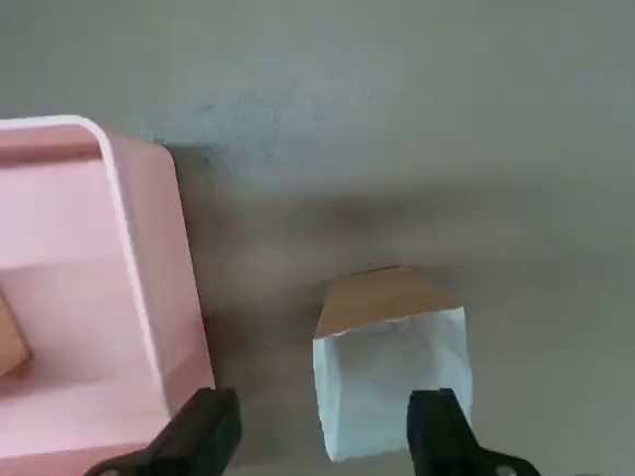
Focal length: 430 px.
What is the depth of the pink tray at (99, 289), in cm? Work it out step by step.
True size ≈ 13.5 cm
Edges: (8, 303), (197, 303)
Size in pixels = 197 − 8 = 189 px
Depth = focal length × true size ÷ size in pixels = 430 × 13.5 ÷ 189 = 30.7 cm
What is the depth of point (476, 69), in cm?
27.3
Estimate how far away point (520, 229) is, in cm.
30.2
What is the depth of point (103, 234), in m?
0.284
